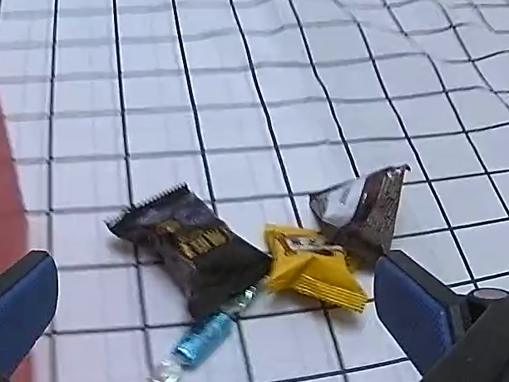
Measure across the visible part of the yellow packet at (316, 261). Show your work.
Physical size: about 3.1 cm
Edge pixels: (308, 296), (323, 237)
Apparent size = sqrt((323 - 308)^2 + (296 - 237)^2) = 61 px
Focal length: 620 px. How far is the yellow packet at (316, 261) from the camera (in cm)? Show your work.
Depth = focal length * physical size / apparent size = 620 * 3.1 / 61 = 31.5 cm
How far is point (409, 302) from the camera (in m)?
0.114
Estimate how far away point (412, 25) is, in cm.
49.8
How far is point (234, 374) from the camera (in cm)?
28.2
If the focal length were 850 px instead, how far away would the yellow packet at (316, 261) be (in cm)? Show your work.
Depth = focal length * physical size / apparent size = 850 * 3.1 / 61 = 43.2 cm
